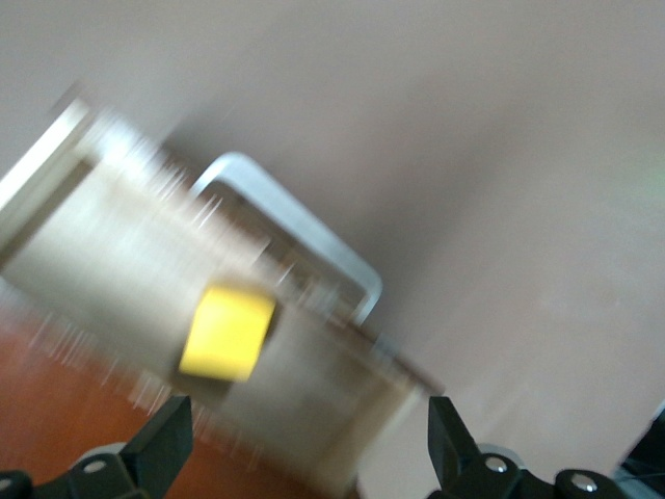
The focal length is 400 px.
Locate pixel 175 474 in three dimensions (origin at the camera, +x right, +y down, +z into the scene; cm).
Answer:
(-5.5, 7.5, 13.6)

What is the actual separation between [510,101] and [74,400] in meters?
0.524

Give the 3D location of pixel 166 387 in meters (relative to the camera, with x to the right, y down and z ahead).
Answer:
(-0.133, 0.105, 0.316)

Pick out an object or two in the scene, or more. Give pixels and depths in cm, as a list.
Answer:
- block (228, 334): 30.4 cm

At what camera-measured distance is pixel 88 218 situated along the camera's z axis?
28.6cm

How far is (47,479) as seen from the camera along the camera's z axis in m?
0.233

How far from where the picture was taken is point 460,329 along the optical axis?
0.531 metres

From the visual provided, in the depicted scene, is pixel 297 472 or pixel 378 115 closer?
pixel 297 472

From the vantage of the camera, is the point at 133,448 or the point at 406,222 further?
the point at 406,222

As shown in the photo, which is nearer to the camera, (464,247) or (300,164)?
(300,164)

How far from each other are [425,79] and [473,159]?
11.2 cm

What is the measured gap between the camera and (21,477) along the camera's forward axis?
0.100 metres

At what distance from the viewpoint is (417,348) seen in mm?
520

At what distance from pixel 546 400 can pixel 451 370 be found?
0.569 feet

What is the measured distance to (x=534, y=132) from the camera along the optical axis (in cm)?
50.6

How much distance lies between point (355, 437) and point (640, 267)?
1.687ft

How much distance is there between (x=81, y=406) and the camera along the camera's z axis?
23.1cm

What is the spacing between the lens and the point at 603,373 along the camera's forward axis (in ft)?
1.994
